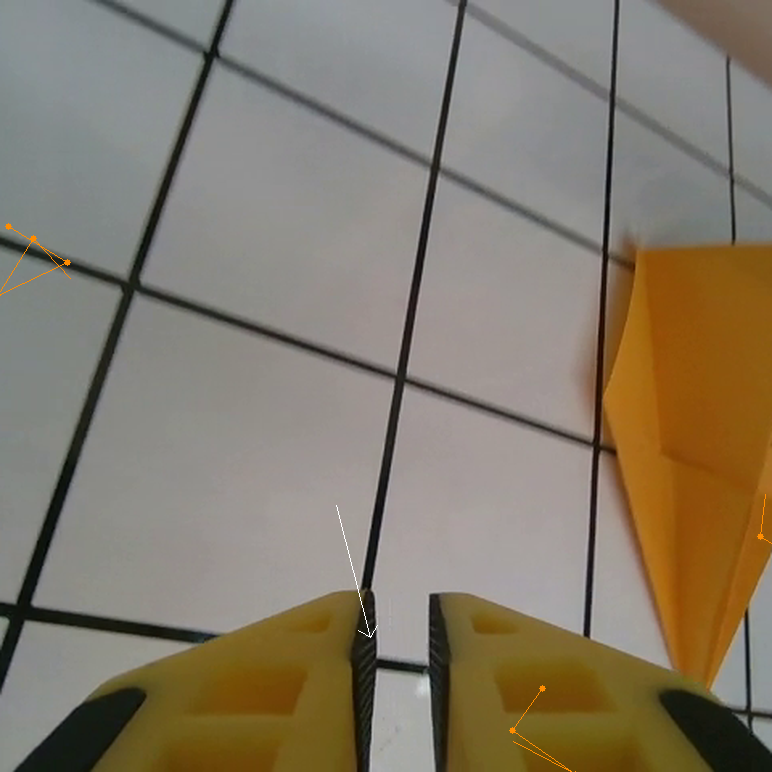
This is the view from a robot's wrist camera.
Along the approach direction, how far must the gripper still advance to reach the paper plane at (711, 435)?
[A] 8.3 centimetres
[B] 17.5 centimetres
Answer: [B] 17.5 centimetres
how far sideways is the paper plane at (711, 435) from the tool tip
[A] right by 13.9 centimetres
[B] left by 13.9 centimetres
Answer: [A] right by 13.9 centimetres
